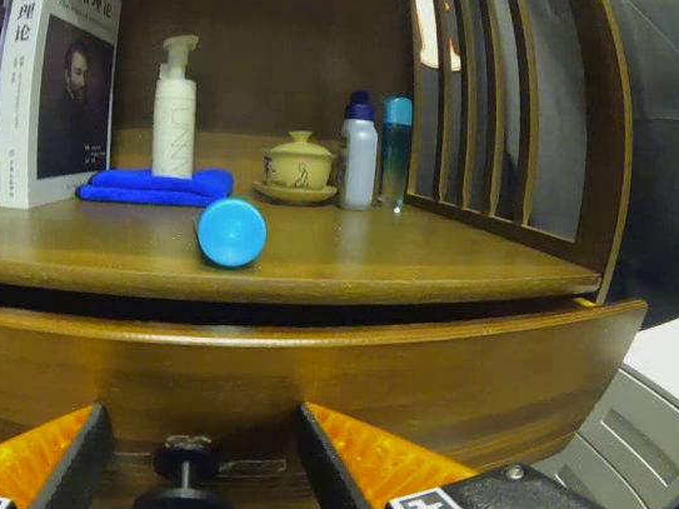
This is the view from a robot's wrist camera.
If you measured straight from the saucer located at 296,195 to the surface at 271,195 with a ruler, what would you get? (Unit: m) 0.028 m
Using depth, how far is the surface at 339,493 from the surface at 539,248? (Unit: m) 0.279 m
how far apart the surface at 299,165 and the surface at 474,29
(Unit: m) 0.270 m
How far does the surface at 181,205 sit from the surface at 144,146? (Unit: m) 0.187 m
I'm trying to figure out if the saucer located at 296,195 or the surface at 539,248 is closer to the camera. Which? The surface at 539,248
Of the surface at 474,29 and the surface at 339,493, which sits deeper in the scene? The surface at 474,29
What is the depth value of the surface at 181,205? (Unit: m) 0.343 m
What's the camera depth reading for the surface at 271,195? (Unit: m) 0.415 m
